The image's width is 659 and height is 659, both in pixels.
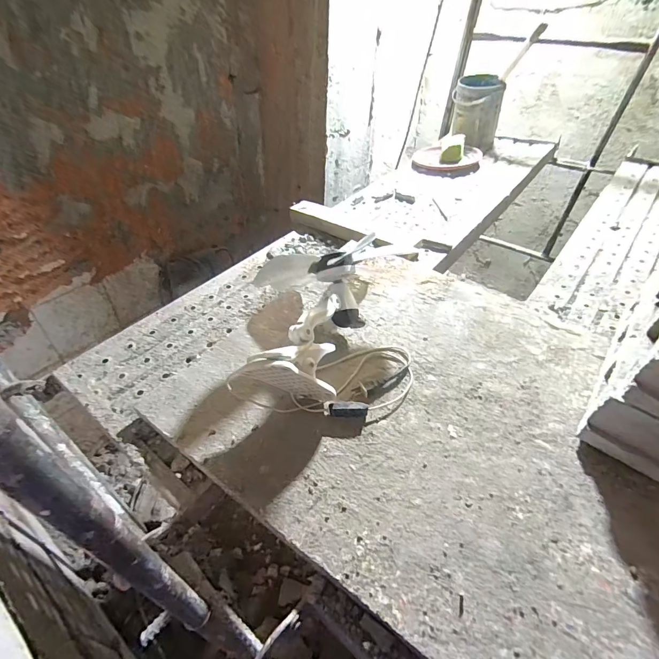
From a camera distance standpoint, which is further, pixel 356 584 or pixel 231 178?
pixel 231 178

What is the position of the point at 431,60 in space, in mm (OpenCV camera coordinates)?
(522, -1371, 1932)

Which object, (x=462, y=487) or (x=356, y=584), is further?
(x=462, y=487)

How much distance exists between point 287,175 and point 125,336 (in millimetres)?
997

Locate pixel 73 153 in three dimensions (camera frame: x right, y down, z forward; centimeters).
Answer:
(-66.6, -45.7, 98.7)

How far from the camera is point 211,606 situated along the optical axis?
434 millimetres

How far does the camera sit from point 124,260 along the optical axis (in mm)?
1231

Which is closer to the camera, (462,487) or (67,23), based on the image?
(462,487)

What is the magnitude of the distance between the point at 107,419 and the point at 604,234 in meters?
1.254

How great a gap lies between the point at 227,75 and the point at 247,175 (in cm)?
33.5

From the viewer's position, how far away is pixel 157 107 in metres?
1.106

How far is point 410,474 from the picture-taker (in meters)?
0.521

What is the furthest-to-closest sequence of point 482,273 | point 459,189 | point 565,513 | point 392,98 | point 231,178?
point 482,273 > point 392,98 > point 231,178 > point 459,189 > point 565,513

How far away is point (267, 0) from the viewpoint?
3.809ft

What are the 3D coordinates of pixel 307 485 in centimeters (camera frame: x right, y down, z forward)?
(-3.0, 21.0, 50.9)

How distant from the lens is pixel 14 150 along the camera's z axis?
0.897 m

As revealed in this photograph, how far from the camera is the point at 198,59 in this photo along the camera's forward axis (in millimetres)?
1147

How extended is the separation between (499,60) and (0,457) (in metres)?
1.853

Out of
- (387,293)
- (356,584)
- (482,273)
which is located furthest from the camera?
(482,273)

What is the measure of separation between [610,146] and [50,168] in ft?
6.952

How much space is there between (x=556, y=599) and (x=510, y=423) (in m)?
0.225

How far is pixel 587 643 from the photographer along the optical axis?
385mm

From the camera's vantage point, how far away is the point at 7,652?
43.0 cm
